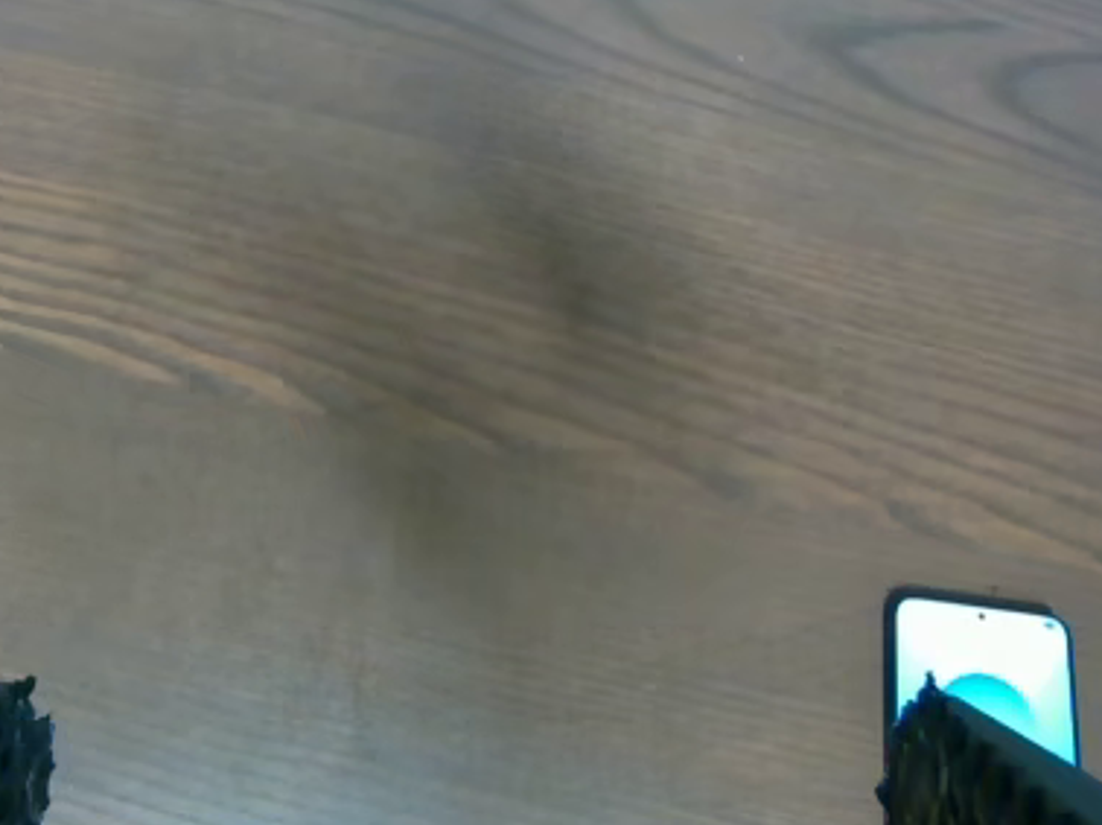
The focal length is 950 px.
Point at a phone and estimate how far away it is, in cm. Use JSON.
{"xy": [978, 639], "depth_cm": 38.0}
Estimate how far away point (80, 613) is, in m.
0.357
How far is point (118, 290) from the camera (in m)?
0.401
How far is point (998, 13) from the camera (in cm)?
49.9
